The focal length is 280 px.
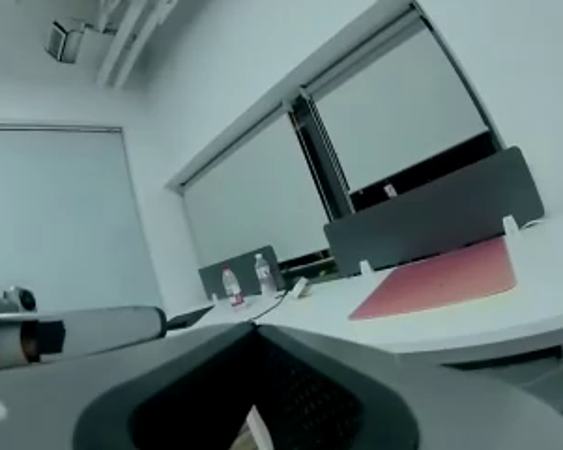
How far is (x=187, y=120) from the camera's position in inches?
72.89

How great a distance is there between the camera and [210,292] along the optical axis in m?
1.88

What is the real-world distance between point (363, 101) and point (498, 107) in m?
0.62

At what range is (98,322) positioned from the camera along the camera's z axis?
13.5cm

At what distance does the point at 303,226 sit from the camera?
1531mm

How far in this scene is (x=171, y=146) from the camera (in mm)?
2039

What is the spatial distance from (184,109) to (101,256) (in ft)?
3.95

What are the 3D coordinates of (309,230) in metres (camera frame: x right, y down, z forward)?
(0.151, 0.031, 1.511)

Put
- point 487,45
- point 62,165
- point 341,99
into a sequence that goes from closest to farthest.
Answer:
1. point 487,45
2. point 341,99
3. point 62,165

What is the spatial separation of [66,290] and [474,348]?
78.93 inches

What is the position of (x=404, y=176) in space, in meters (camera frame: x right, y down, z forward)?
(0.561, -0.210, 1.217)

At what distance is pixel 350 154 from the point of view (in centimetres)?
133.6

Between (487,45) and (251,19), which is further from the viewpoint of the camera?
(251,19)

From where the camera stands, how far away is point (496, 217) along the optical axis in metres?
0.78

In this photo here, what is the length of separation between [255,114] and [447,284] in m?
1.32

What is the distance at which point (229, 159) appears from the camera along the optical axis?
1.82m

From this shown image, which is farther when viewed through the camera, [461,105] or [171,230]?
[171,230]

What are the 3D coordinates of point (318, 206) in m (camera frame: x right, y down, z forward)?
(0.194, -0.095, 1.450)

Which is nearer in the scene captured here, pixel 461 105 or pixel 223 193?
pixel 461 105

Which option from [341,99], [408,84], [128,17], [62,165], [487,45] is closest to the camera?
[487,45]

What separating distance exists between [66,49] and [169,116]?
1088 mm

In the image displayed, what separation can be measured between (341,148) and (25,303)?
4.479ft

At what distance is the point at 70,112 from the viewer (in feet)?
5.68
